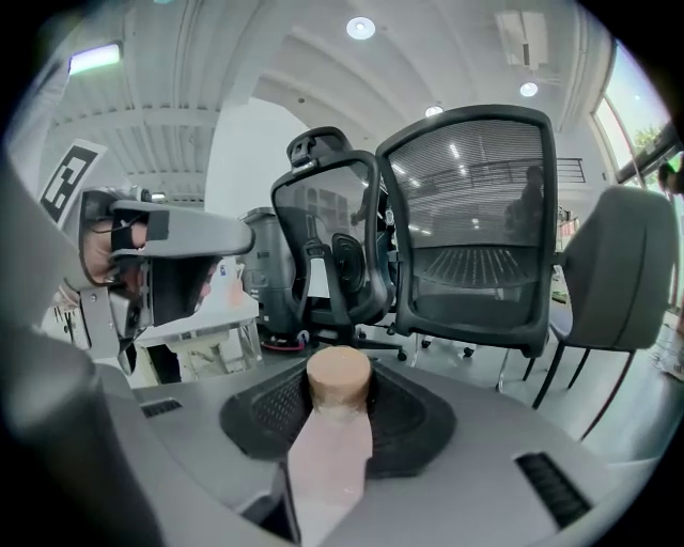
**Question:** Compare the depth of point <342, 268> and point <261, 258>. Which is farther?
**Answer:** point <261, 258>

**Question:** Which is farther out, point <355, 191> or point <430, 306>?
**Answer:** point <355, 191>

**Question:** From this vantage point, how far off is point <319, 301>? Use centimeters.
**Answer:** approximately 67.1 centimeters

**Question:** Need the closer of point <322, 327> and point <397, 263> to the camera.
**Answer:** point <397, 263>

